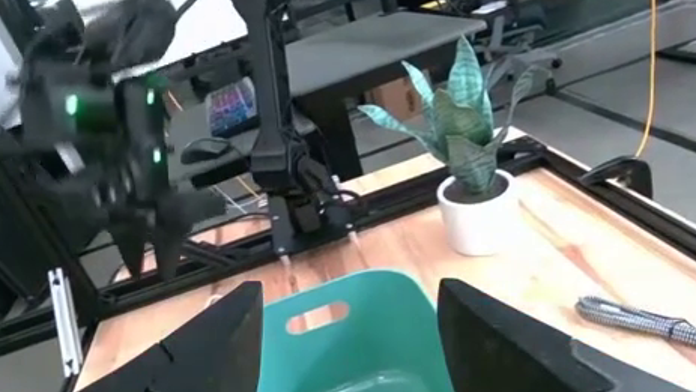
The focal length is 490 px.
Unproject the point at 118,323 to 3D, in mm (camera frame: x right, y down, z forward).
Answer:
(-347, 193, 698)

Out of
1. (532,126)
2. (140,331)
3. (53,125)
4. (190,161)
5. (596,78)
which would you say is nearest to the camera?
(53,125)

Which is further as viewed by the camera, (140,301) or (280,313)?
(140,301)

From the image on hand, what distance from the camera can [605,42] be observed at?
3.744 m

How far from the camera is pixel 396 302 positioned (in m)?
0.442

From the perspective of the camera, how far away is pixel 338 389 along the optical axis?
0.477m

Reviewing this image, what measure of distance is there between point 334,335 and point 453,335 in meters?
0.383

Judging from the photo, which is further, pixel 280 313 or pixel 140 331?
pixel 140 331

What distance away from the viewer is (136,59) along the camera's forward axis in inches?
17.02

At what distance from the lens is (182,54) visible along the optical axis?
2.930 meters

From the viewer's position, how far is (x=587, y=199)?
66.8 cm

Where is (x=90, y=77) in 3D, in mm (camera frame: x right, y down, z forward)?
(-222, -103, 405)

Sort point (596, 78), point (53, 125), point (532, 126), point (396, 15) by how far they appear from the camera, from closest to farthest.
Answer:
point (53, 125)
point (396, 15)
point (532, 126)
point (596, 78)

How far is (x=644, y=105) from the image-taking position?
2.773 m

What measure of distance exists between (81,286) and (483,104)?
612 mm

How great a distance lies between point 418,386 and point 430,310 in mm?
108

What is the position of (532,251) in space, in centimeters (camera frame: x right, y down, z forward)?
(22.2, 6.8, 60.4)

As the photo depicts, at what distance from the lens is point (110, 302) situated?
0.719 metres

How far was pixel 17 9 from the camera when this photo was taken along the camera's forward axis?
3117 mm

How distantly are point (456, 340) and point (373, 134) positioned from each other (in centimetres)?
289.9

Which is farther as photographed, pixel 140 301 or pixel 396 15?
pixel 396 15

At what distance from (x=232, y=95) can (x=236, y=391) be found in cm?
136.2

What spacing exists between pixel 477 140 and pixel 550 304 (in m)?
0.192
